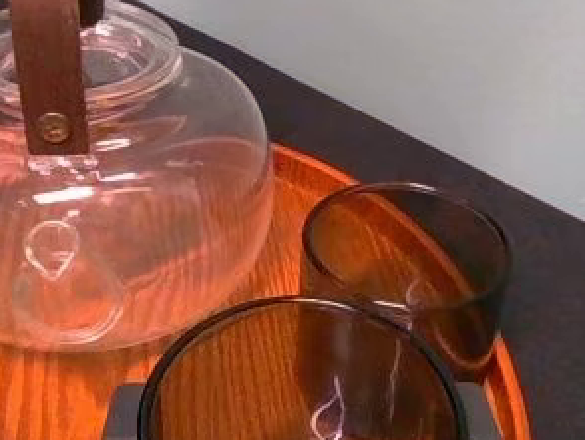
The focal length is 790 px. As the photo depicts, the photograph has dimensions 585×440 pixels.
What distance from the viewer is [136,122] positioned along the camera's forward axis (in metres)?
0.257

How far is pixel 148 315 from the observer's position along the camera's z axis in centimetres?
26.5

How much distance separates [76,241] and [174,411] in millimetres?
84

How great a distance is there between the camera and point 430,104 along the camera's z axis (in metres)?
0.431

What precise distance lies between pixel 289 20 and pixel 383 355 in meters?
0.343

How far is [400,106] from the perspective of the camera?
0.449 metres

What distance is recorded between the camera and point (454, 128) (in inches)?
16.70

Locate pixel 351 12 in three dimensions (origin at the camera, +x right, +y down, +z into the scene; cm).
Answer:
(3.4, -12.0, 45.0)

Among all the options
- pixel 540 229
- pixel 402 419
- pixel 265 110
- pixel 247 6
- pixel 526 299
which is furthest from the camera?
pixel 247 6

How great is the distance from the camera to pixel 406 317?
22.2 centimetres

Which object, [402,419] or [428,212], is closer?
[402,419]

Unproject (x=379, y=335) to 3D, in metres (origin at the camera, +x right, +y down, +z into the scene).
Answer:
(0.020, 0.027, 0.188)

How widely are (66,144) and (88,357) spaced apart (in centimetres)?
8.7

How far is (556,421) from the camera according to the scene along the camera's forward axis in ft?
0.890

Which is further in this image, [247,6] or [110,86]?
[247,6]

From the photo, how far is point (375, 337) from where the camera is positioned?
0.188 metres

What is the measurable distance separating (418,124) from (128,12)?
20.2 centimetres

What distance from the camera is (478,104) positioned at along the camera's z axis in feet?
1.336

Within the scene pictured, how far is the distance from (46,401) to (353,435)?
0.382 feet

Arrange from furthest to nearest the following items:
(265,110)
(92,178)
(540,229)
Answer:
(265,110), (540,229), (92,178)

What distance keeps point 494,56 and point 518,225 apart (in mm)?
87

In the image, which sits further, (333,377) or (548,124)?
(548,124)

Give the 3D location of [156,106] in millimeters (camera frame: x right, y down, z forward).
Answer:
(-47, -39, 265)
